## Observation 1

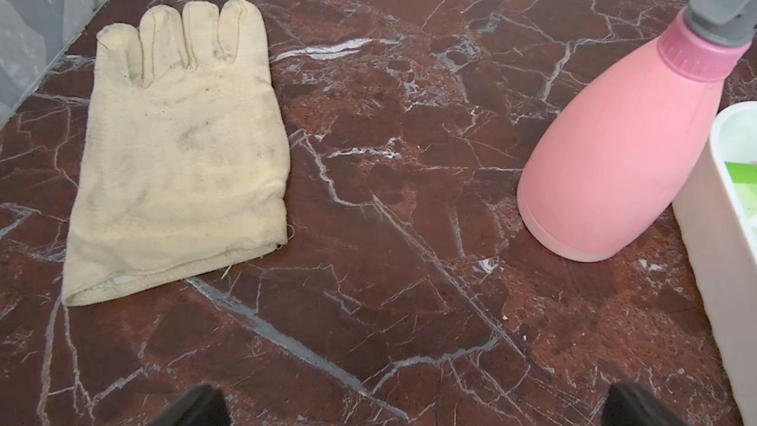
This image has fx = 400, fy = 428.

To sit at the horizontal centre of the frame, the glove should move right.
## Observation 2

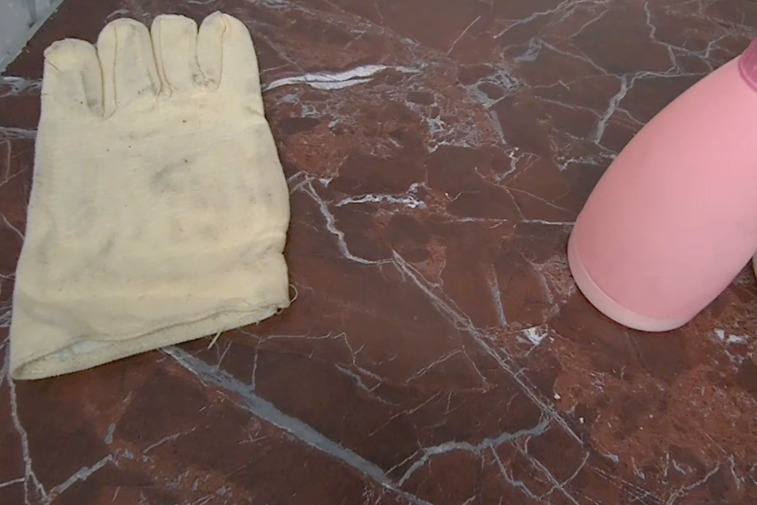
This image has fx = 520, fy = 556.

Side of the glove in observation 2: left.
